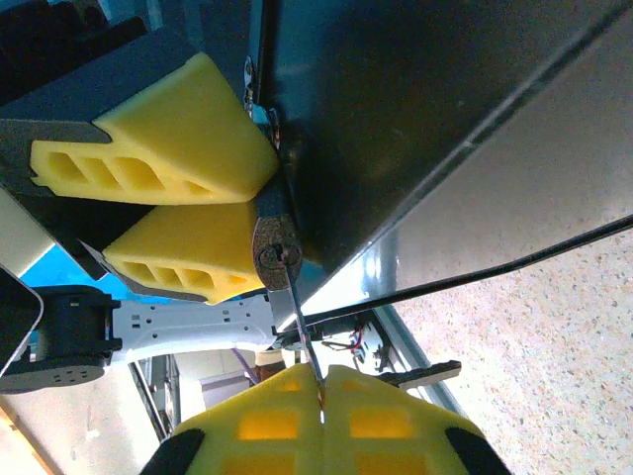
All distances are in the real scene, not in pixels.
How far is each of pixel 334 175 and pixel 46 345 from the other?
0.420 metres

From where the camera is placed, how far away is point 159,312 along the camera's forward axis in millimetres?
447

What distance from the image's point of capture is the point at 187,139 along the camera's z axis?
0.091m

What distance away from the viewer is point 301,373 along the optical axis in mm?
84

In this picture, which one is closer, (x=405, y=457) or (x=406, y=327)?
(x=405, y=457)

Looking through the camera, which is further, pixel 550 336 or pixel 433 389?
pixel 433 389

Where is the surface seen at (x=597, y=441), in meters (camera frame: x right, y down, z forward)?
(0.168, 0.120, 0.230)

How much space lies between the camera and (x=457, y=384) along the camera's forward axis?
0.367 meters

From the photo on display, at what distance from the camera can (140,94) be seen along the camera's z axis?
0.297 ft

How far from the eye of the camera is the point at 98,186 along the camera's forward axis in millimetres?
103

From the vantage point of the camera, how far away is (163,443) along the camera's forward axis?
0.060m

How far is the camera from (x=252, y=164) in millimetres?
95

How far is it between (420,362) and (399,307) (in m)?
0.068

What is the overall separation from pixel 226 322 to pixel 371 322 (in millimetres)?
196

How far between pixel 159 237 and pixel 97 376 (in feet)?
1.196

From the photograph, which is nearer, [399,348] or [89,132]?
[89,132]

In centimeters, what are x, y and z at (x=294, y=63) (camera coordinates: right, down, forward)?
(-0.6, -4.3, 9.3)

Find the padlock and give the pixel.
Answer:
(272, 252)
